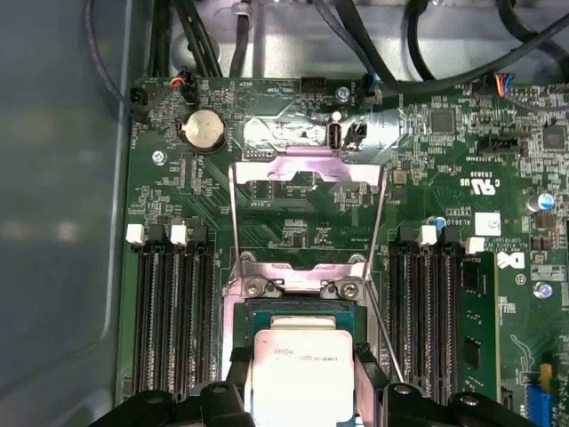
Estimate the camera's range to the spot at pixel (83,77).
15 cm
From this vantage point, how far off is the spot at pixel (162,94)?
17 cm
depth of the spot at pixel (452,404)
10 cm
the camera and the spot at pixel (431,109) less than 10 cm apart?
no
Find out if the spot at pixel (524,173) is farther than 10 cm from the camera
yes
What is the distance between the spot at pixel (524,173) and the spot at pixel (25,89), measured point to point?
22 cm
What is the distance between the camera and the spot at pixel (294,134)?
18 cm
